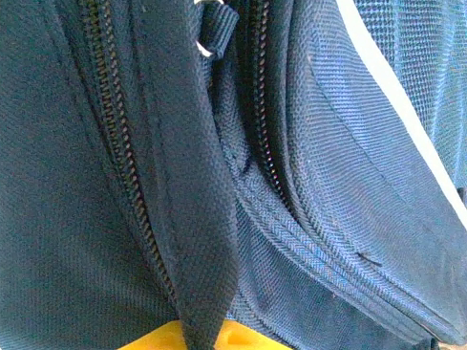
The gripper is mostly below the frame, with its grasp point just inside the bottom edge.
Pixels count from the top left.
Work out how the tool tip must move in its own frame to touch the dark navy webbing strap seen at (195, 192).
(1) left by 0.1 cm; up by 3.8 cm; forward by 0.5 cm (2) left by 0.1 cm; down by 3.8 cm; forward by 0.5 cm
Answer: 1
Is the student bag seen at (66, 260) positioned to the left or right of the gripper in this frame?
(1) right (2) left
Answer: 2
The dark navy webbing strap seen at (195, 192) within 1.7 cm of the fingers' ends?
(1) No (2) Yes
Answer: 1
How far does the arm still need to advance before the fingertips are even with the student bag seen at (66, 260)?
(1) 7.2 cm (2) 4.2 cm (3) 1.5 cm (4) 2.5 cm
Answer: 4
